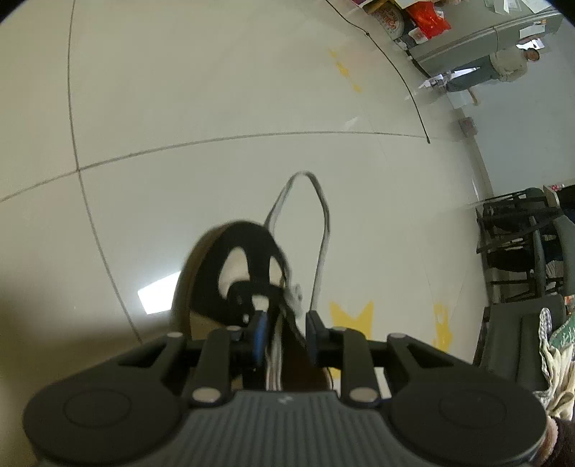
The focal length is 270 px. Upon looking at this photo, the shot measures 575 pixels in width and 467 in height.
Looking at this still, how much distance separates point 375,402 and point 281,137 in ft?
1.118

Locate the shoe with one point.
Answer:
(230, 287)

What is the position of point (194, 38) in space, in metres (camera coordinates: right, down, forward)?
(-0.125, -0.299, 0.272)

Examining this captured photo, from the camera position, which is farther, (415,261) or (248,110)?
(415,261)

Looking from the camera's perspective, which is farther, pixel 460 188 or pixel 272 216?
pixel 460 188

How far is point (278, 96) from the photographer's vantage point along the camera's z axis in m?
0.355

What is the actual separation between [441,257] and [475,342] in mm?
670

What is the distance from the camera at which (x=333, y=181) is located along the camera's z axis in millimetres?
393

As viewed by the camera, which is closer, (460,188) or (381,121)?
(381,121)

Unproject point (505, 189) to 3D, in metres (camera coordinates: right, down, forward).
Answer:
(2.840, -0.793, 2.479)

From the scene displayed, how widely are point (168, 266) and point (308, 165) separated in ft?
0.785

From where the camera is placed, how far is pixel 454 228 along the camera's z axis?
0.914 metres

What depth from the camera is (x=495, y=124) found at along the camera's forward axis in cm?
227.9

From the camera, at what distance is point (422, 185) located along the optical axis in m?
0.707

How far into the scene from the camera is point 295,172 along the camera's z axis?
1.122 feet

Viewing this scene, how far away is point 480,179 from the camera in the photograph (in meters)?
2.367

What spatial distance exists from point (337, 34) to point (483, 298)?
1560mm

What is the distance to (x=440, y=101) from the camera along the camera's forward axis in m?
1.814
